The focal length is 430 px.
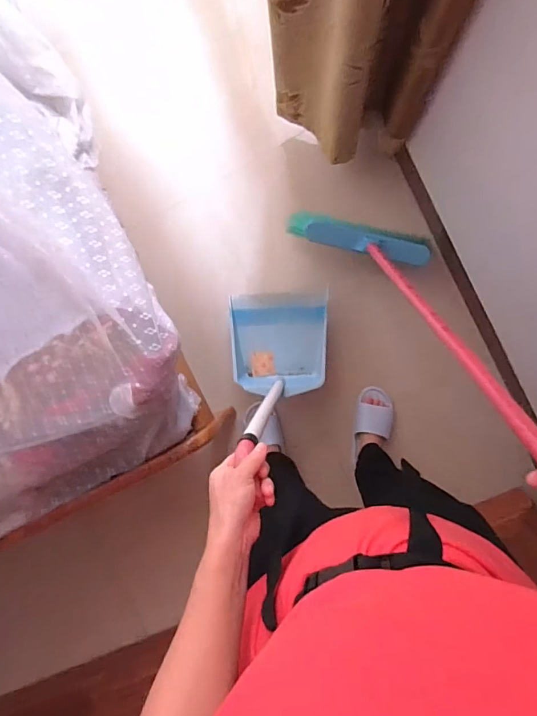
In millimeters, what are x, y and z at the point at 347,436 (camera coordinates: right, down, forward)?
(234, 234, 1287)

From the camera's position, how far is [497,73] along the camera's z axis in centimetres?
68.3

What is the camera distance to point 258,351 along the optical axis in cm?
118.1

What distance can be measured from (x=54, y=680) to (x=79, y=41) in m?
1.860

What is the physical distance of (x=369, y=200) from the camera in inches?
46.31

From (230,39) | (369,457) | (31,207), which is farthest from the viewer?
(230,39)

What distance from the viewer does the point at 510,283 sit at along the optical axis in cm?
95.6

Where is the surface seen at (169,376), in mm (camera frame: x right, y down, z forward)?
(-181, 35, 790)

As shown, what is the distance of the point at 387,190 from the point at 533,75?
536 mm

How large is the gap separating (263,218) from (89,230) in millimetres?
547

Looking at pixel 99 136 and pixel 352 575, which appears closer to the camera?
pixel 352 575

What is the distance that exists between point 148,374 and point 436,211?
820 mm

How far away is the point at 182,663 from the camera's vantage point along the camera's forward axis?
374 mm

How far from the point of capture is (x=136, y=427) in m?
0.832

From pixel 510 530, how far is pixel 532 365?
14.80 inches

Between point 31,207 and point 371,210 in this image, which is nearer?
point 31,207

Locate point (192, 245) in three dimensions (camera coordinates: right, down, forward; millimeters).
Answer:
(-220, -326, 1257)

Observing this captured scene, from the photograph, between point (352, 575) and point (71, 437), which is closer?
point (352, 575)

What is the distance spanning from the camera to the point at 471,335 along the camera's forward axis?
117.9 centimetres

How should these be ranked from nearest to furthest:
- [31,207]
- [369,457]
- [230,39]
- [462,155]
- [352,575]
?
[352,575] → [31,207] → [462,155] → [369,457] → [230,39]

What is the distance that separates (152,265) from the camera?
4.177 feet

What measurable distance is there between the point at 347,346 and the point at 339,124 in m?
0.587

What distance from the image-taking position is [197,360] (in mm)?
1265
